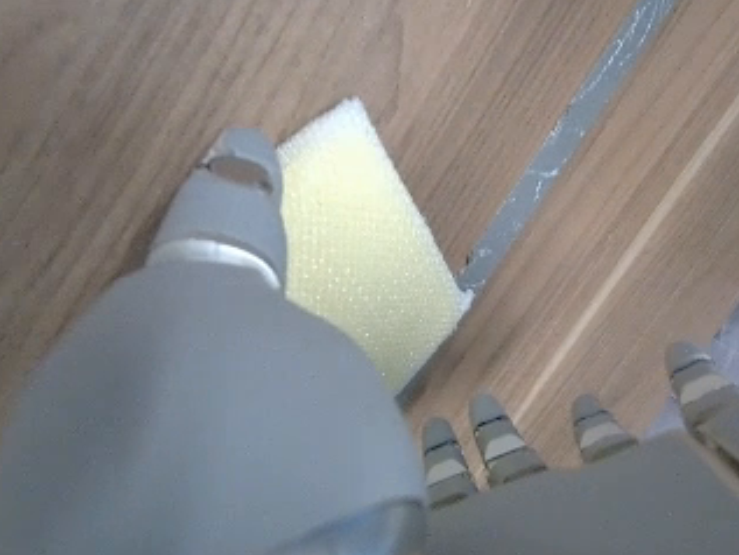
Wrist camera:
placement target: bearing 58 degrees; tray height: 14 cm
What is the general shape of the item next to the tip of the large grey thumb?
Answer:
Roughly rectangular
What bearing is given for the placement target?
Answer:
The bearing given for the placement target is 58 degrees.
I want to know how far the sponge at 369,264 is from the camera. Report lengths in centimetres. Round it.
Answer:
That's 19 cm.
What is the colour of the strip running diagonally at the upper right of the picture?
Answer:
The strip is grey.
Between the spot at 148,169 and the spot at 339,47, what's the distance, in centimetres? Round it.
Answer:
Roughly 7 cm.
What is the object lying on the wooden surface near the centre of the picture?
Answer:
It appears to be a sponge with a mesh-like texture.
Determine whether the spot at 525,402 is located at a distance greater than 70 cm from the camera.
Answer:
No.
